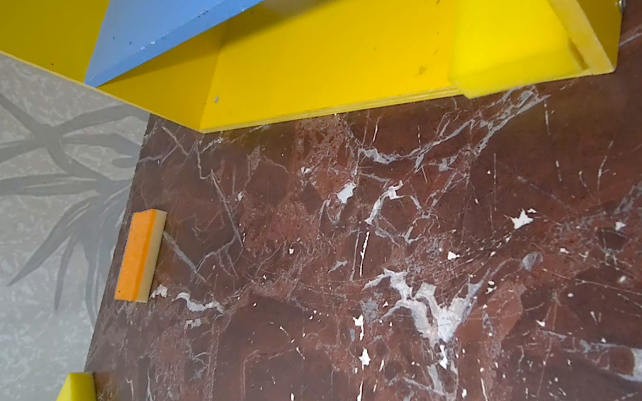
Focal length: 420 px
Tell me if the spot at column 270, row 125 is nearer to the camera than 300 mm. nope
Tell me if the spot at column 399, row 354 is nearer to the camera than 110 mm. nope
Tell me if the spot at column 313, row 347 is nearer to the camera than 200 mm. nope
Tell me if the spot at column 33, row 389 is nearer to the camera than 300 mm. nope
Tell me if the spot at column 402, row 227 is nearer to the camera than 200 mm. nope
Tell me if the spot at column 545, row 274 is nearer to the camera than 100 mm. nope
